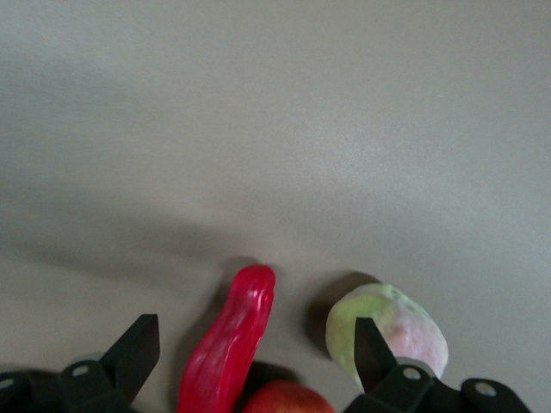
Tell me how far into the scene the red chili pepper sits, measured from the camera. Report lengths in inches. No need to be exact. 8 inches
Is the red chili pepper found on the right side of the jaws from the camera's view? No
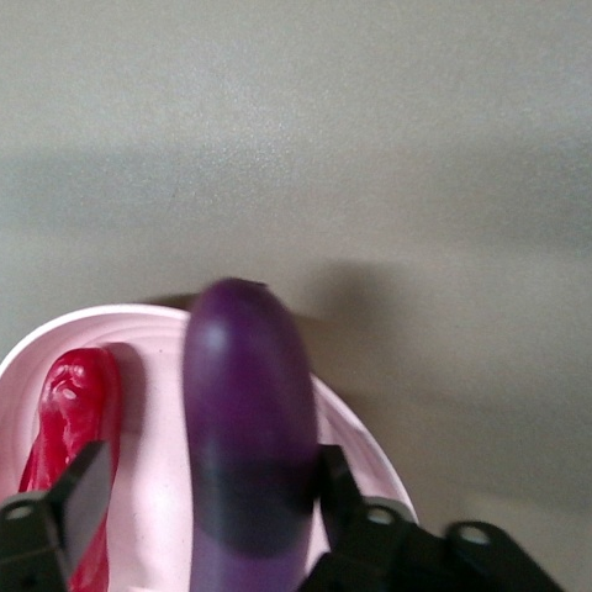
Tell me how far into the scene the pink plate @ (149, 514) sits, measured from the camera. Report lengths in inches. No need to be exact. 9 inches
Is the pink plate found on the right side of the jaws from the camera's view? No
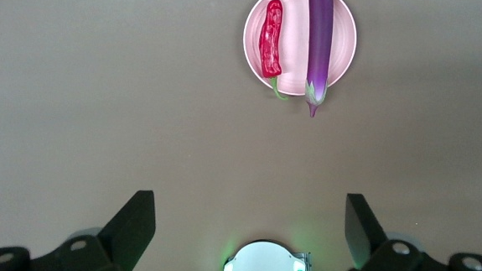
Tell me how far into the scene the red chili pepper sits, measured from the camera. Report lengths in inches. No need to be exact. 22 inches
